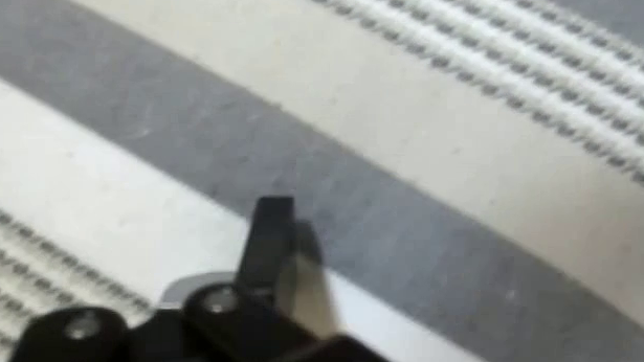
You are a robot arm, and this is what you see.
What's the range from the camera to pixel x=546, y=103? A rough figure will do. Tell me briefly. Its depth is about 16 centimetres.
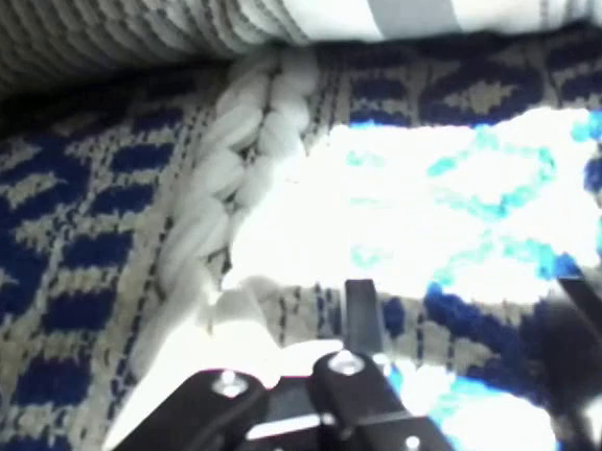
What's the range from the camera to pixel x=460, y=319? A rough figure will do. Tell me briefly. Its depth is about 17 centimetres.
